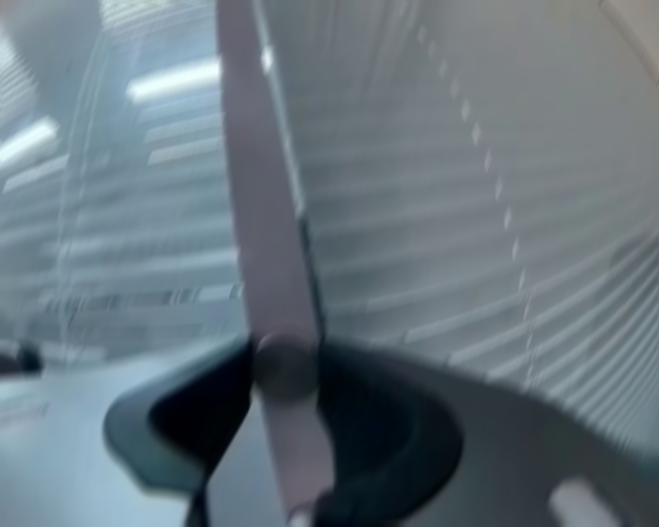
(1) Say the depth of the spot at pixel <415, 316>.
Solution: 15.7 centimetres
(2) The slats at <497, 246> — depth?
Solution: 16.9 centimetres
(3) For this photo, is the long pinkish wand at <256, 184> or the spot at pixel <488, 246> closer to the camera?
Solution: The long pinkish wand at <256, 184>
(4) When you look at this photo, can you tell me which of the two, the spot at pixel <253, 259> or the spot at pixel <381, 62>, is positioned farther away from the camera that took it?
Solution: The spot at pixel <381, 62>
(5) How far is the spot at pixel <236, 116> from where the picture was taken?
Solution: 10.7 centimetres
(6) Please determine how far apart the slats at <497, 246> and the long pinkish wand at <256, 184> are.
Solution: 17.1 centimetres
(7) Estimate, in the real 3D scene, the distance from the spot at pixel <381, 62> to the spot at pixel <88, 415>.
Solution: 37.2 centimetres
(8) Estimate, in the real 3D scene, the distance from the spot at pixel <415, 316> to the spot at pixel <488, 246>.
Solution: 7.6 centimetres
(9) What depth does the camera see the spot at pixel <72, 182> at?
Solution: 13.1 centimetres
